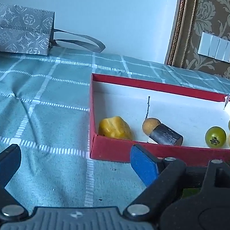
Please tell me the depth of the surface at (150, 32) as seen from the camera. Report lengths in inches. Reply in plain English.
The estimated depth of the surface at (150, 32) from the camera is 30.7 inches.
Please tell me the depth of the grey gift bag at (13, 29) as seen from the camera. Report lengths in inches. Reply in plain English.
The estimated depth of the grey gift bag at (13, 29) from the camera is 18.4 inches.
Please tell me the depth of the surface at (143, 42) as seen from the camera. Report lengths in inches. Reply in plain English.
The estimated depth of the surface at (143, 42) from the camera is 31.5 inches.
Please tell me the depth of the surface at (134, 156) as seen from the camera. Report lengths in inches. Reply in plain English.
The estimated depth of the surface at (134, 156) from the camera is 5.3 inches.
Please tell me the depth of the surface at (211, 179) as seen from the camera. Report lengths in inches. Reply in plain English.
The estimated depth of the surface at (211, 179) from the camera is 3.2 inches.
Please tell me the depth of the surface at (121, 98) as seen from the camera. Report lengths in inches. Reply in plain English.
The estimated depth of the surface at (121, 98) from the camera is 15.2 inches.
